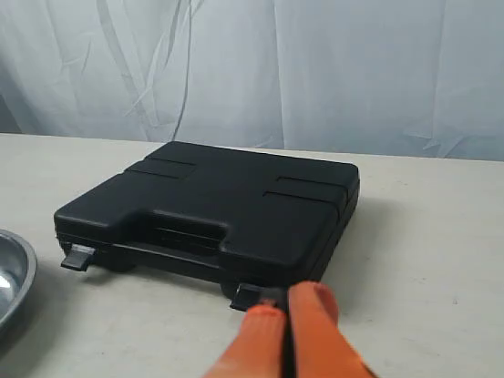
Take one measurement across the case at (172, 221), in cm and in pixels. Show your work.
Actual span ≈ 28.4 cm
Edges: (60, 207), (337, 242)
Apparent span = √((337 − 60)² + (242 − 207)²) = 279 px
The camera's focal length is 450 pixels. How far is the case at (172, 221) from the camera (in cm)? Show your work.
Depth = focal length × actual span / apparent span = 450 × 28.4 / 279 = 45.8 cm
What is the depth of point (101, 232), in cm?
43.2
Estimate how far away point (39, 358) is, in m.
0.364
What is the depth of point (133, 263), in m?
0.438
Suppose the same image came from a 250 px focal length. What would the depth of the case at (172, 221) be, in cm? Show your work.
Depth = focal length × actual span / apparent span = 250 × 28.4 / 279 = 25.4 cm
